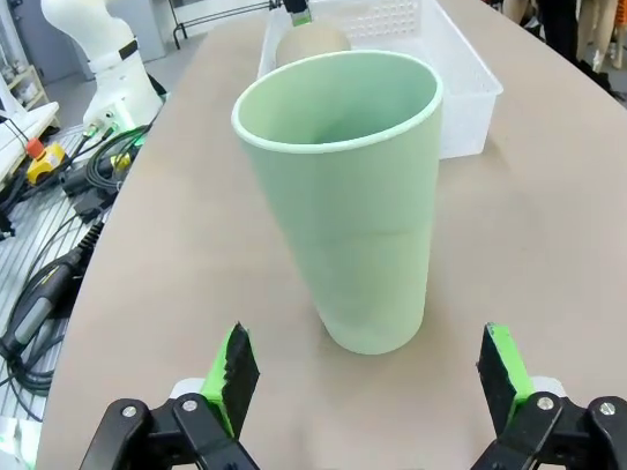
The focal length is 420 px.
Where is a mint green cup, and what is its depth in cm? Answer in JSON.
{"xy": [338, 129], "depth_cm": 20.5}
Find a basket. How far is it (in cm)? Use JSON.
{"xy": [404, 20], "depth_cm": 53.7}
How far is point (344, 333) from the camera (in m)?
0.231
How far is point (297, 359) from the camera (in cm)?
25.1
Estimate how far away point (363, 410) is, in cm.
22.2
